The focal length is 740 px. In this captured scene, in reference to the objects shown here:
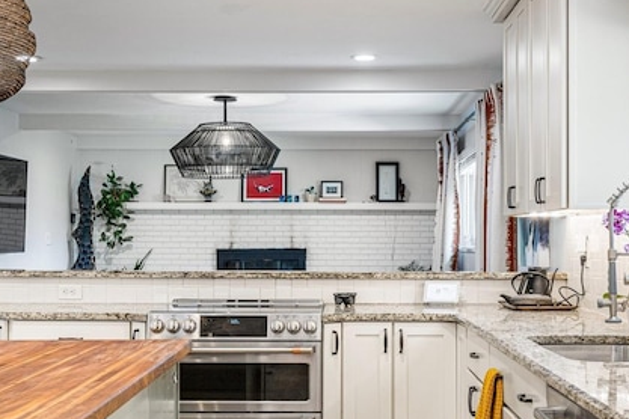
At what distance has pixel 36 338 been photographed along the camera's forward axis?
3417 mm

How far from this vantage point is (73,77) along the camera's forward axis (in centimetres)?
545

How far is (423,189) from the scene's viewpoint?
8470 millimetres

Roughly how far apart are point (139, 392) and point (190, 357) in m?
1.47

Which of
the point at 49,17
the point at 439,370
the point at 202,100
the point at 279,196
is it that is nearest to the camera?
the point at 439,370

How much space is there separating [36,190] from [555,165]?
6.00 m

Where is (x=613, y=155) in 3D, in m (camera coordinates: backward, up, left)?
(-2.74, 0.20, -1.12)

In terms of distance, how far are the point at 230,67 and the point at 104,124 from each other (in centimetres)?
285

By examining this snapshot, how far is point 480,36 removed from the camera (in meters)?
4.47

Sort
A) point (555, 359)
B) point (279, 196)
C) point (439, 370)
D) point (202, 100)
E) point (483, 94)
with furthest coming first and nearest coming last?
point (279, 196) > point (202, 100) > point (483, 94) > point (439, 370) > point (555, 359)

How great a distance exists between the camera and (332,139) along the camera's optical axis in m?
8.49

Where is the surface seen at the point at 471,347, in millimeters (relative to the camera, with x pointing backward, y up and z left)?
(-2960, -563, -641)

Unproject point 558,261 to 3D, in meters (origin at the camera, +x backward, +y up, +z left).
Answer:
(-3.80, -0.27, -1.28)

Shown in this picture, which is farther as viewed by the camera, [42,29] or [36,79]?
[36,79]

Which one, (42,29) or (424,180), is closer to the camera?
(42,29)

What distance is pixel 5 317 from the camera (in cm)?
345

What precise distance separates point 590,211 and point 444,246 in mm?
4363

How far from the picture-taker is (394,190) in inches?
332

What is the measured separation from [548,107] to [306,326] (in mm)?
1379

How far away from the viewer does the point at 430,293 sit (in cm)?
372

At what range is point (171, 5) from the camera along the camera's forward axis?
3900 millimetres

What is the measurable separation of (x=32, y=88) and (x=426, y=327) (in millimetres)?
3619

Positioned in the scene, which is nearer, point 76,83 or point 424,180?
point 76,83
